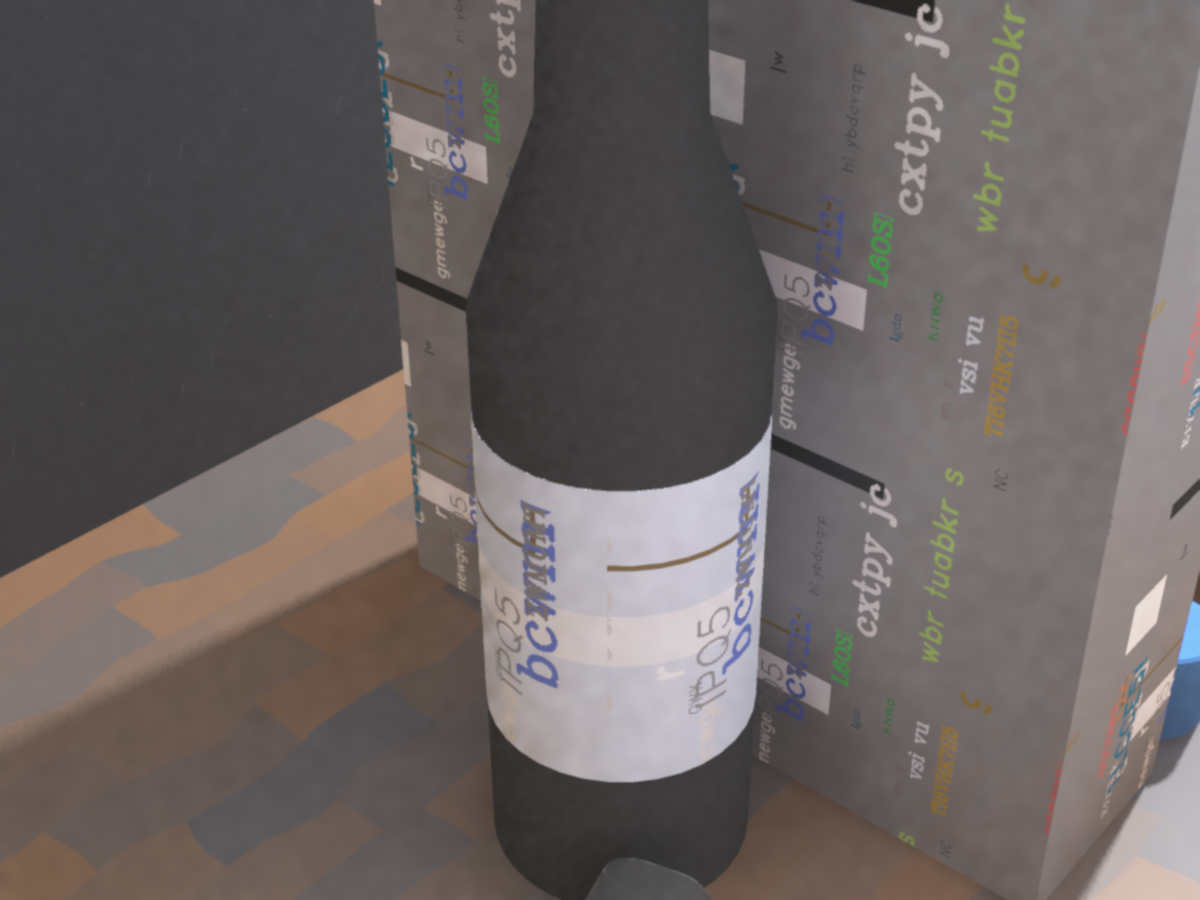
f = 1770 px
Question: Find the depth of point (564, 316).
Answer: Looks like 31.5 centimetres.

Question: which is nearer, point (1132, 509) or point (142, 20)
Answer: The closer one is point (1132, 509).

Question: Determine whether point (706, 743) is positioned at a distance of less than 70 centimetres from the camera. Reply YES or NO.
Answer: YES

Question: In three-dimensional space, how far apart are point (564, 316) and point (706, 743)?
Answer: The distance is about 10.7 centimetres.

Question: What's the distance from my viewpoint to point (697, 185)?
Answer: I'd say 31.2 centimetres.

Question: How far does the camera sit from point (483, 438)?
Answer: About 34.2 centimetres.

